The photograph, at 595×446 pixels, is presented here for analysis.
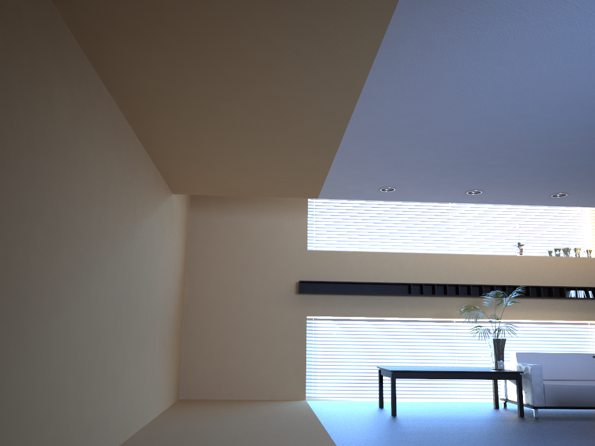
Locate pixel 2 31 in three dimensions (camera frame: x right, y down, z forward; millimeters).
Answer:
(-1471, -1026, 2569)

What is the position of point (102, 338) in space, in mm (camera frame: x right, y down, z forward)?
(-1633, 852, 4314)

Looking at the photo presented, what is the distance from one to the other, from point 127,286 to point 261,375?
4.15 metres

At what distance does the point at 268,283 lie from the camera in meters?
8.92

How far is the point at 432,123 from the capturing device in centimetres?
483

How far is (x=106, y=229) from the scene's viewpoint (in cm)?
433

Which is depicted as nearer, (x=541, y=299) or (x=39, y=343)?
(x=39, y=343)

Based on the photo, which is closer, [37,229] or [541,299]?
[37,229]

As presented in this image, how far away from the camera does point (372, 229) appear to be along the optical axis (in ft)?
31.4

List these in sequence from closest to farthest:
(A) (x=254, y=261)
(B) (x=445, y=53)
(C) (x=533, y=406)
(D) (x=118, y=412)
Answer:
(B) (x=445, y=53) → (D) (x=118, y=412) → (C) (x=533, y=406) → (A) (x=254, y=261)

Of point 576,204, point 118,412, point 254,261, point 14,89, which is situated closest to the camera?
point 14,89

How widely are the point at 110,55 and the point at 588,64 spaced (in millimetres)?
3469

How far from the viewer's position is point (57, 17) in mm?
3231

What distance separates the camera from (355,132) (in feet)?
16.6

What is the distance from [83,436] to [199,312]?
4.84 metres

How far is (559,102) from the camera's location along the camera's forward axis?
14.3 feet

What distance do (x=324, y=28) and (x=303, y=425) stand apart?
458cm

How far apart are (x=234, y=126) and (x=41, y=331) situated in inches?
104

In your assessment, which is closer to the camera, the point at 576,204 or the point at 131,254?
the point at 131,254

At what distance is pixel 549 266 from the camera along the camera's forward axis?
30.6ft

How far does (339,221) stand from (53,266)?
674cm

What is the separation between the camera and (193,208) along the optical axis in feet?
29.8

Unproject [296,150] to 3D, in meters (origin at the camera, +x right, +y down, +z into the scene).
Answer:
(-0.02, -0.94, 5.57)
